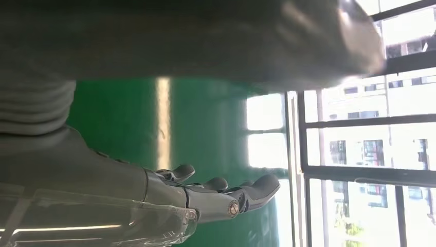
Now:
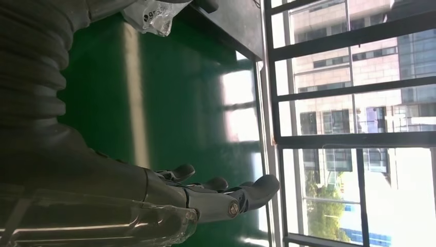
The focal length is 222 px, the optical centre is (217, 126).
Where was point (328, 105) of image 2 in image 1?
[360, 134]
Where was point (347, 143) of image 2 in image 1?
[383, 178]
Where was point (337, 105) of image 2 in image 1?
[370, 135]
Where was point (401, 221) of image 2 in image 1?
out of view
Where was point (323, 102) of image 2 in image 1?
[354, 130]
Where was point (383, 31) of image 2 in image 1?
[423, 60]
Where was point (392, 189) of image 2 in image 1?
out of view
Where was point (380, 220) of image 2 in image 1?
out of view
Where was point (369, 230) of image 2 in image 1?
out of view
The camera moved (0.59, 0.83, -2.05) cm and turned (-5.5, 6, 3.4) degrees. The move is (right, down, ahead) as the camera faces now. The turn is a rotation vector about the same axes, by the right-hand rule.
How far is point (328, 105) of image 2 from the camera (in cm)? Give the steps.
In image 1: (360, 134)
Lens distortion: small
Without the rotation = (360, 134) rotated by (5.5, -6, -3.4) degrees = (329, 105)
Disparity in x = 329 − 328 = 1 px, too small to triangulate
Depth by eye ≈ 274.9 cm
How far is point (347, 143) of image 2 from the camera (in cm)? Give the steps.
In image 1: (383, 178)
Lens distortion: small
Without the rotation = (383, 178) rotated by (5.5, -6, -3.4) degrees = (349, 145)
Disparity in x = 349 − 347 = 2 px, too small to triangulate
Depth by eye ≈ 232.5 cm
